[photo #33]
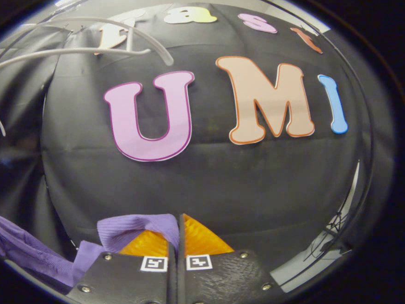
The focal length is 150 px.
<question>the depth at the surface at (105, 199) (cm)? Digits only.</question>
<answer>37.7</answer>
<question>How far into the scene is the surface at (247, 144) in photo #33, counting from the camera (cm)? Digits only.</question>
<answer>40.1</answer>
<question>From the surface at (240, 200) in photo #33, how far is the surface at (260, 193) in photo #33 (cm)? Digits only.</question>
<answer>6.5</answer>
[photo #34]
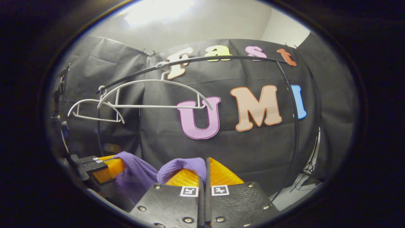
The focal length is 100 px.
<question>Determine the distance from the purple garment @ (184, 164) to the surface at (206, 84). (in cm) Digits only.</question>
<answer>62.8</answer>
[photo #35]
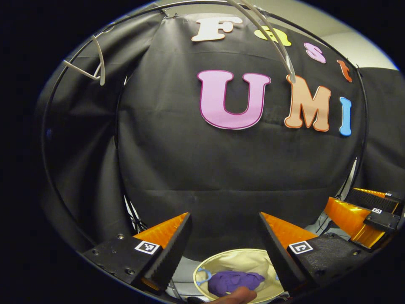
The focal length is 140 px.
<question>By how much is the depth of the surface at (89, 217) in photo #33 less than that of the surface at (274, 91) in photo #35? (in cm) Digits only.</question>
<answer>9.3</answer>
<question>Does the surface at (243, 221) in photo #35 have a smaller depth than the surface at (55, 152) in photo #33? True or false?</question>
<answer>false</answer>
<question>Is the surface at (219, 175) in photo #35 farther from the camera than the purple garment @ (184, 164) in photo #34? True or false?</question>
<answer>true</answer>
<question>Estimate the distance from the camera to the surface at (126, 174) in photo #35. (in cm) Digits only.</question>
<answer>52.5</answer>
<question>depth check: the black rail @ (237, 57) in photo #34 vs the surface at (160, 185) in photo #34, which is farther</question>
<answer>black rail @ (237, 57) in photo #34</answer>
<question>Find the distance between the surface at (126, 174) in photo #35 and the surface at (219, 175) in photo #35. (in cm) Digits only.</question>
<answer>40.8</answer>
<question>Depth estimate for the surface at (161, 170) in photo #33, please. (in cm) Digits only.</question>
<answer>39.3</answer>
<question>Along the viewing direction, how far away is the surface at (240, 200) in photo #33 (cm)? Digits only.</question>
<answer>40.9</answer>
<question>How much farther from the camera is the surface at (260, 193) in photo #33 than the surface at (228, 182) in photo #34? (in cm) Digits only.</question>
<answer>33.4</answer>
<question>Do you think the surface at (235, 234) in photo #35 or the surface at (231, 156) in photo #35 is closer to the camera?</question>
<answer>surface at (231, 156) in photo #35</answer>
